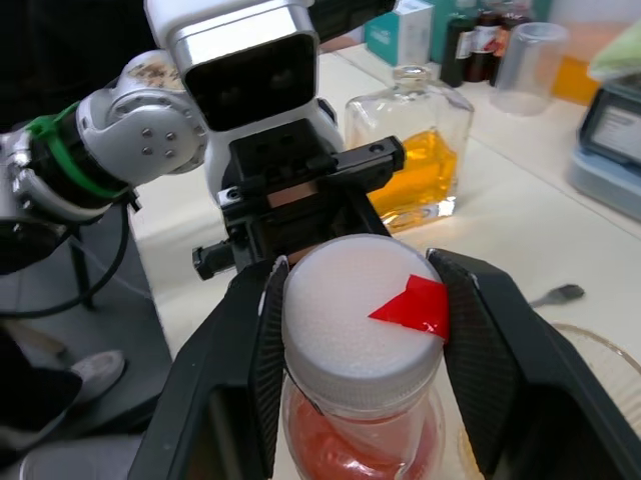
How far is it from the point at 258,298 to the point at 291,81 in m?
0.075

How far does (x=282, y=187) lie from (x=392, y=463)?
9.7cm

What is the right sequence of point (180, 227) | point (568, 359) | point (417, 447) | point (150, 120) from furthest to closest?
point (180, 227) > point (150, 120) > point (417, 447) > point (568, 359)

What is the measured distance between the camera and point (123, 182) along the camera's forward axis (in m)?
0.222

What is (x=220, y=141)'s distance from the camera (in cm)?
14.4

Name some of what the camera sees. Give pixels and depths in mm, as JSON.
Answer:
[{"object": "cap", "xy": [360, 320], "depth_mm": 83}]

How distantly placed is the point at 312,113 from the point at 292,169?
2.2 centimetres

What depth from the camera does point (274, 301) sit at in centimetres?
8.4

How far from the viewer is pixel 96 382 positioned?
1077 millimetres

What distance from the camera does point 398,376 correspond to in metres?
0.075

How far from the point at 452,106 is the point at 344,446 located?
26.8cm

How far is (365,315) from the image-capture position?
0.083 metres

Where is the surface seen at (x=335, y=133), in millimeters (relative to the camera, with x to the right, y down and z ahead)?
(6, -43, 166)

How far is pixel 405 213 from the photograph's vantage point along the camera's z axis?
14.00 inches

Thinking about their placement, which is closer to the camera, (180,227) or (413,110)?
(413,110)

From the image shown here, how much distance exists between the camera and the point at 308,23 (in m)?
0.106

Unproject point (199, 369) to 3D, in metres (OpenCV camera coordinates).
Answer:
(-0.019, 0.021, 0.060)

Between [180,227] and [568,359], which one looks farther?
[180,227]
